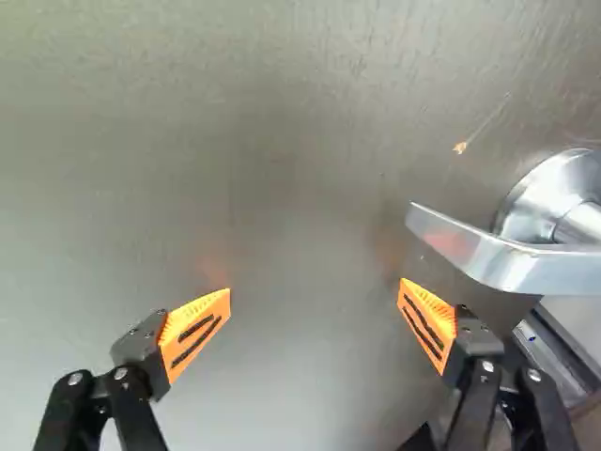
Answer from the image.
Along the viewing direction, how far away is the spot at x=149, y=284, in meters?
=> 0.212 meters or so.
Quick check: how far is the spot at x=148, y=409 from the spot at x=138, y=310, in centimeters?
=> Just about 17.6 centimeters.
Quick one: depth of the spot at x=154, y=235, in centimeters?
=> That's 19.4 centimeters.
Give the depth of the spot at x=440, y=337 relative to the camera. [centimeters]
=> Close to 12.1 centimeters.
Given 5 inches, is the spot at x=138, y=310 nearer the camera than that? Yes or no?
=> No.
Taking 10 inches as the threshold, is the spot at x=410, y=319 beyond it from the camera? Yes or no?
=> No.
